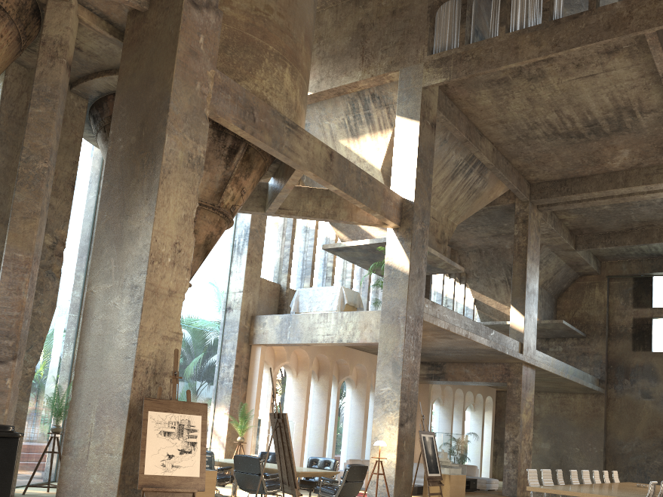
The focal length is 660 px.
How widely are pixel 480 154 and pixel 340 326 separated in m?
6.30

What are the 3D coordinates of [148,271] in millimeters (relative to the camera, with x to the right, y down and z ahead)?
(-2035, 266, 7429)

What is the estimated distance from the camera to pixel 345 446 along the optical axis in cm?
5759

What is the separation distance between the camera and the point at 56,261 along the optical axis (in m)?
10.4

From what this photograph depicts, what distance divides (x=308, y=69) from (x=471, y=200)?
8.88 meters

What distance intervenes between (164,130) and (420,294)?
7406 millimetres

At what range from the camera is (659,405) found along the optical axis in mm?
24971

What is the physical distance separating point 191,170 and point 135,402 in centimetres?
282

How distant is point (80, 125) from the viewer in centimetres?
1107

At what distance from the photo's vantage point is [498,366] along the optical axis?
19.4 meters

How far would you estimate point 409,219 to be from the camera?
1388 centimetres

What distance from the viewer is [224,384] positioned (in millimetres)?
15666

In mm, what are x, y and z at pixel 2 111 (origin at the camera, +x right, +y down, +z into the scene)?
(-4770, -1965, 10041)

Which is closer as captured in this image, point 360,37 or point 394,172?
point 394,172

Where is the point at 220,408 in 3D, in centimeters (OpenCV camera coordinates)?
(-265, 380, 1553)

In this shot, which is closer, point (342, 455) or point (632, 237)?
point (632, 237)

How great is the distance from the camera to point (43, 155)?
8.19 metres

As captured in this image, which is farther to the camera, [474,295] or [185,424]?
[474,295]

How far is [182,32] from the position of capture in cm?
826

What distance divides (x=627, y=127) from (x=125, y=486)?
14684 millimetres

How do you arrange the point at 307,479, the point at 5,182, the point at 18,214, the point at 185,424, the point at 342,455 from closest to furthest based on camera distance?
the point at 185,424 < the point at 18,214 < the point at 5,182 < the point at 307,479 < the point at 342,455

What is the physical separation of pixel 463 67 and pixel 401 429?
7.52 m

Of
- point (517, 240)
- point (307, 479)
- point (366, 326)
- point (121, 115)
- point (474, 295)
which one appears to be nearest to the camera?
point (121, 115)
